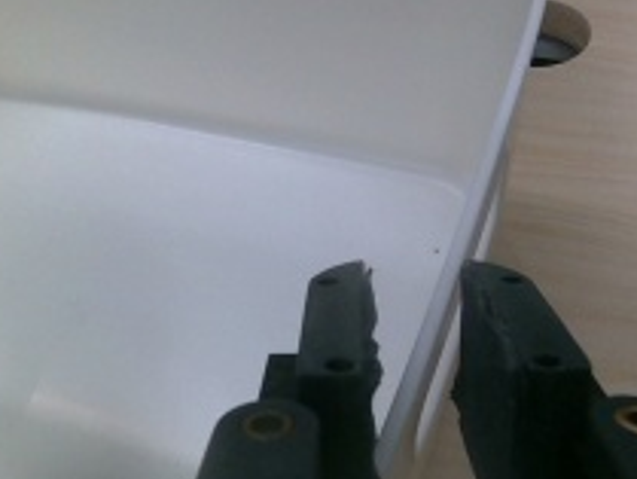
checking depth order, the spot at (623, 385) or the tub at (473, 99) nearer the camera?
Answer: the spot at (623, 385)
what depth is the spot at (284, 99) at
Answer: 252 mm
Could you estimate how far the spot at (419, 193) is from the camera?
Answer: 237 mm
How far does the camera sit from the spot at (382, 233)?
Answer: 228 mm
how far away is the spot at (614, 68) from the camera in this shot
Answer: 269 mm
Estimate the distance from the camera to the spot at (141, 401).
Answer: 201 mm
depth of the spot at (550, 62)
Answer: 285 mm
